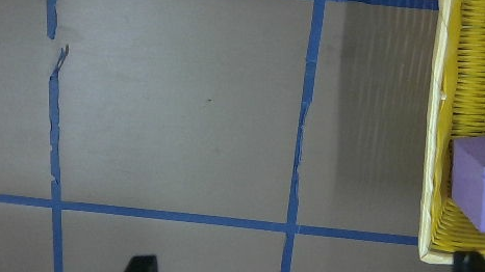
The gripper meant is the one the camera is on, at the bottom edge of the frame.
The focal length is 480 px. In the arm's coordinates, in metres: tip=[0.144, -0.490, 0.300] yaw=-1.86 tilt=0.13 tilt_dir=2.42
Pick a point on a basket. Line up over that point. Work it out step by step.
Basket: at (448, 100)
Going straight down, the gripper lands at: (297, 84)
Offset right in the image ≈ 0.127 m
Offset up in the image ≈ -0.005 m
Image right, in the arm's axes = (cos(yaw), sin(yaw)) = (cos(-1.86), sin(-1.86)) = (-0.285, -0.958)
Image up, in the arm's axes = (-sin(yaw), cos(yaw)) = (0.958, -0.285)
Move = offset right · image right + offset up · image up = 0.127 · (-0.285, -0.958) + (-0.005) · (0.958, -0.285) = (-0.041, -0.120) m
Goal = tip + move = (0.144, -0.490) + (-0.041, -0.120) = (0.103, -0.610) m
Distance to move = √((-0.041)² + (-0.120)²) = 0.127 m
Already lined up (within 0.02 m)? 0.127 ≥ 0.02, so no
